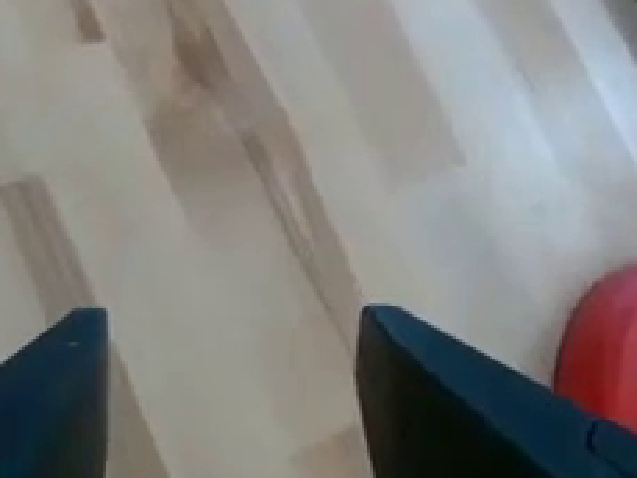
Of the surface at <563, 312> and the surface at <79, 148>, the camera is closer to the surface at <79, 148>.
In this photo, of the surface at <6, 220> and the surface at <407, 40>, the more distant one is the surface at <407, 40>.
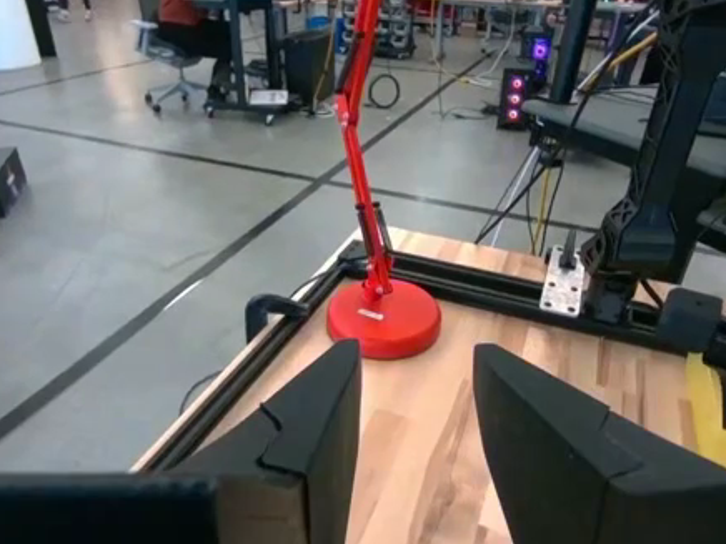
Of the surface at <195, 290> and the surface at <9, 217>, the camera is closer to the surface at <195, 290>.
In this photo, of the surface at <112, 72> and the surface at <235, 160>, the more distant one is the surface at <112, 72>.
